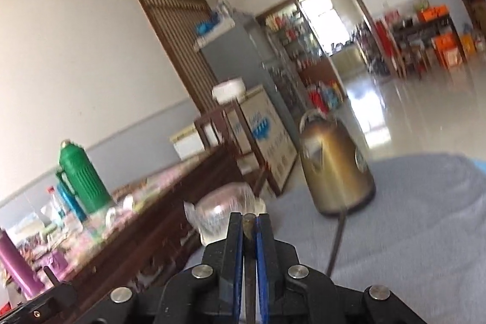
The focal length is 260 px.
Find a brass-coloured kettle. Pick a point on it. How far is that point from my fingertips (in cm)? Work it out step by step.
Where the fingertips would meet: pixel (248, 223), depth ≈ 12.9 cm
Brass-coloured kettle: pixel (340, 182), depth ≈ 53.7 cm
Forward = object depth − fingertip depth = 53.7 − 12.9 = 40.8 cm
Right of the fingertips ≈ 20.1 cm
Down from the fingertips ≈ 3.0 cm
Distance = √(forward² + right² + down²) = √(40.8² + 20.1² + 3.0²) = 45.6 cm
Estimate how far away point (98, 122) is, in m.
1.704
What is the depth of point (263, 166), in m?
1.754
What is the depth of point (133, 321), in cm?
6.0
